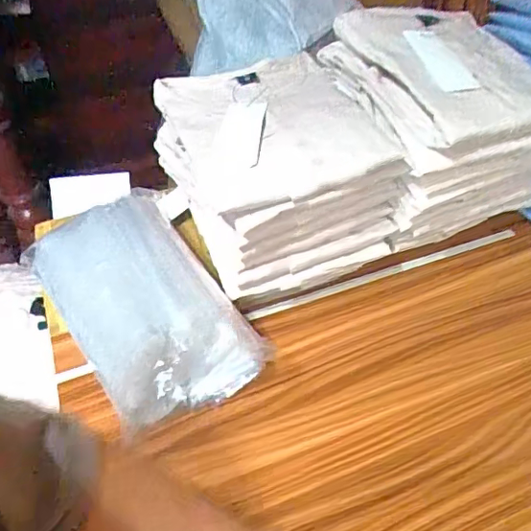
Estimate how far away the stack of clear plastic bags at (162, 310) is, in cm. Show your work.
Edges: (92, 208), (208, 404)
Physical span ≈ 26.4 cm
Span in pixels = √((208 − 92)² + (404 − 208)²) = 228 px
Focal length ≈ 540 px
Distance = focal length × physical span ÷ span in pixels = 540 × 26.4 ÷ 228 = 62.5 cm
